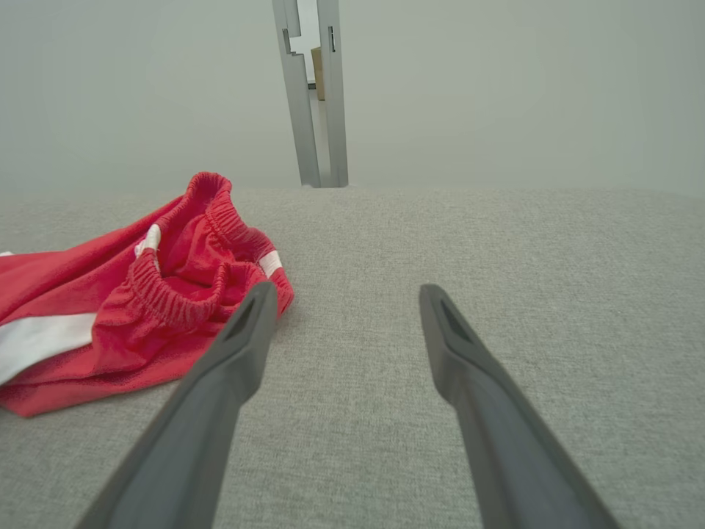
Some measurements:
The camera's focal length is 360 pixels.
The spot at [559, 317] — depth? 8.6 inches
Checking: how far is the spot at [272, 201] from my camera right now? 14.6 inches
Estimate the distance from the camera to the spot at [291, 445]. 6.4 inches
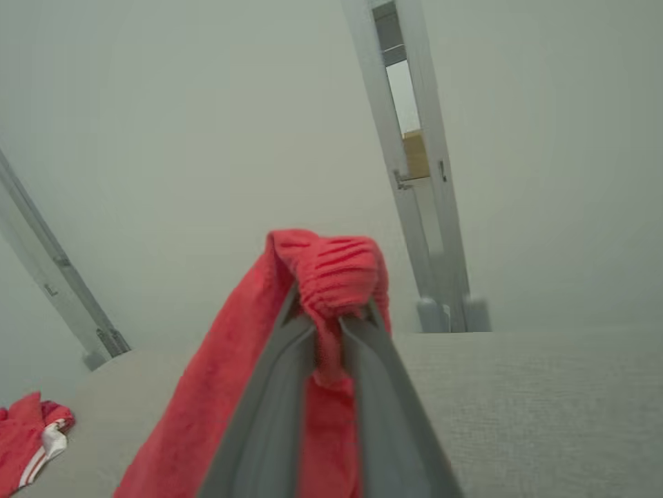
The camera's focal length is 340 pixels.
The spot at [130, 106] — depth? 26.6 inches
Checking: how far is the spot at [59, 220] from my camera right now? 35.3 inches
Estimate the distance from the camera to the spot at [63, 140]. 30.2 inches
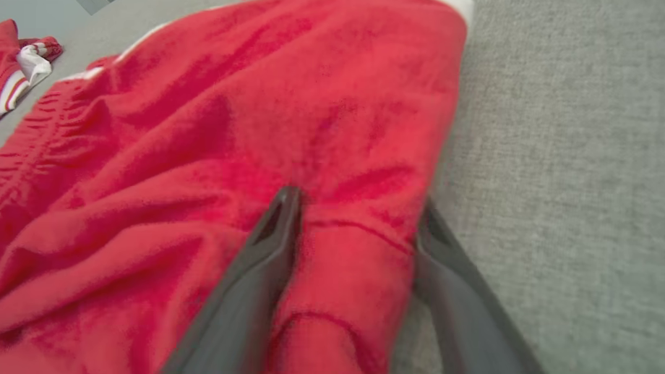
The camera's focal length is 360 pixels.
The spot at [418, 268] — depth? 3.3 inches
Checking: how far is the spot at [181, 364] from my camera right now? 2.4 inches
Estimate the distance from the camera to the spot at [319, 311]. 2.9 inches
